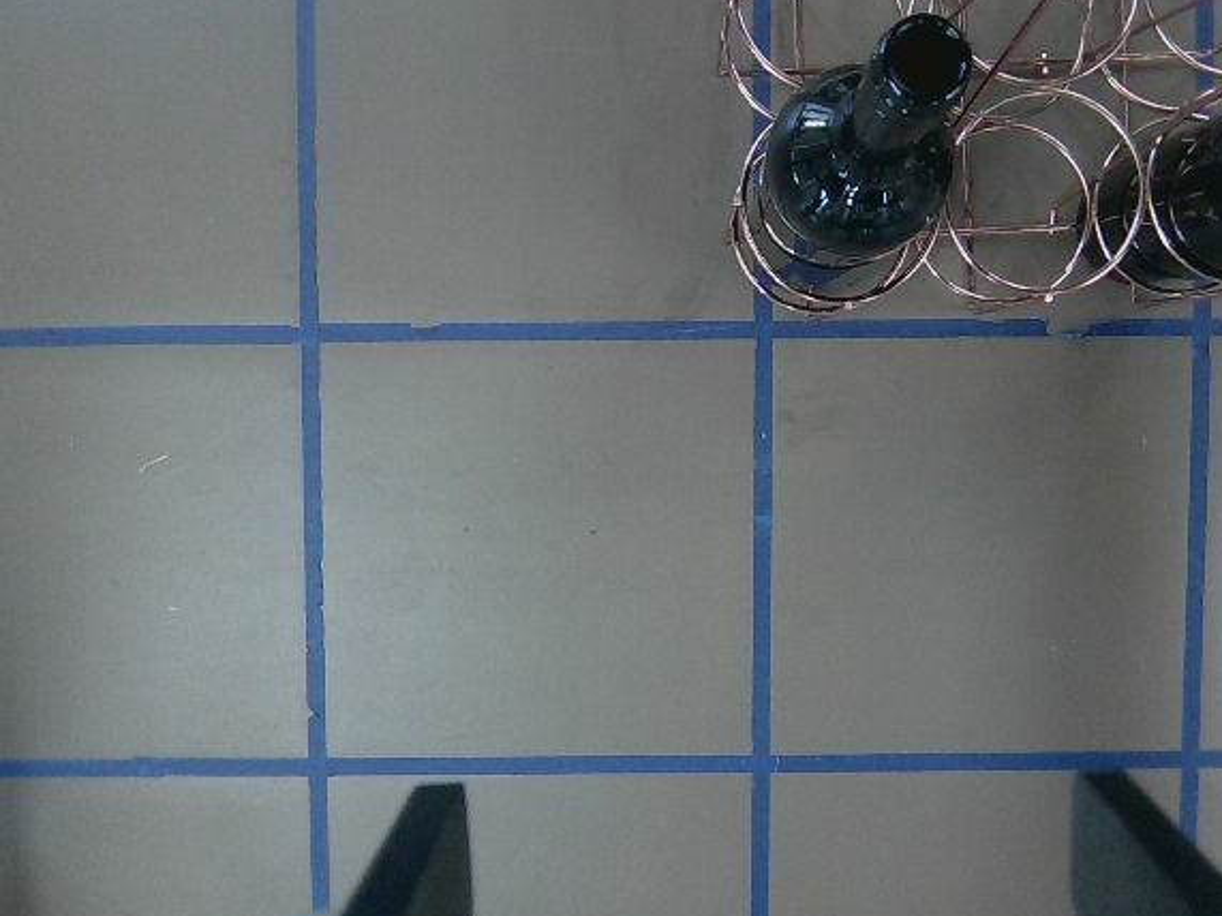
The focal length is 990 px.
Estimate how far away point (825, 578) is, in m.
0.54
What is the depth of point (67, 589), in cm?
53.9
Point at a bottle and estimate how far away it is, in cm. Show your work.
Location: (859, 146)
Endpoints: (833, 71), (932, 216)
Size in pixels = √((932 - 833)² + (216 - 71)²) = 176 px
Actual size ≈ 6.5 cm
Depth = focal length × actual size / size in pixels = 990 × 6.5 / 176 = 36.6 cm
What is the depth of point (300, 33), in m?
0.52
